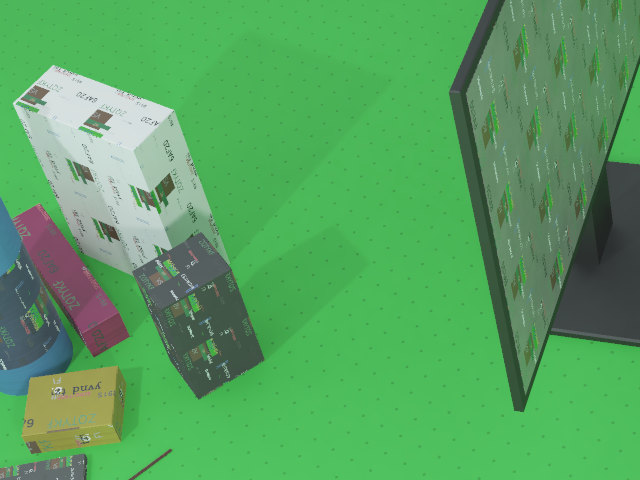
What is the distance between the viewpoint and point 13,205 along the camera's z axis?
182.8 cm

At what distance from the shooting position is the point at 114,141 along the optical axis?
1.537m

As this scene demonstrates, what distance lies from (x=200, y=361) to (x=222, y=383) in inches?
1.72

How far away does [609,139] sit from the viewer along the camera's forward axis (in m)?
1.520

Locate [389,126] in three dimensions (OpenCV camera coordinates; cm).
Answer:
(7.3, -11.9, 179.0)

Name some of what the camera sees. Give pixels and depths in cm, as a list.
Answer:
- box (115, 169): 157.1 cm

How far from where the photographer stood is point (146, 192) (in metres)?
1.566

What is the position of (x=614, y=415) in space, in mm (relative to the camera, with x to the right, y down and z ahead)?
(256, 153, 1478)

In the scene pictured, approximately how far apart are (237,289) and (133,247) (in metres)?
0.180

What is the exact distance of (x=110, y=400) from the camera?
61.85 inches

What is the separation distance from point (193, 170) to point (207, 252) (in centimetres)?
10.8

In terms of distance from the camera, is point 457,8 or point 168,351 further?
point 457,8

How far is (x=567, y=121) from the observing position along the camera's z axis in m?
1.374

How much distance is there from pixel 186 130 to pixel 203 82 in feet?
0.253

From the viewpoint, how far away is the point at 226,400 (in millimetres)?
1581

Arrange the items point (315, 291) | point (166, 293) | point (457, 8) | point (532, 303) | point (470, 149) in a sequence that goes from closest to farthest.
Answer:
point (470, 149)
point (532, 303)
point (166, 293)
point (315, 291)
point (457, 8)

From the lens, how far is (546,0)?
4.182 feet

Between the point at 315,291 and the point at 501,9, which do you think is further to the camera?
the point at 315,291
